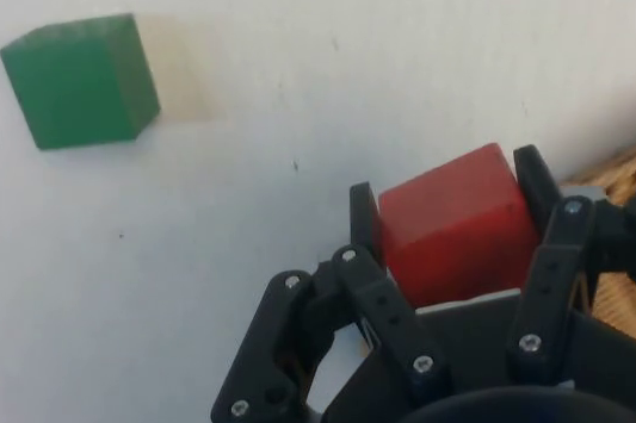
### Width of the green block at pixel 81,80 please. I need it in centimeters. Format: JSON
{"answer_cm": 6.5}

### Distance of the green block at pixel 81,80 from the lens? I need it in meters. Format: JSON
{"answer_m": 0.331}

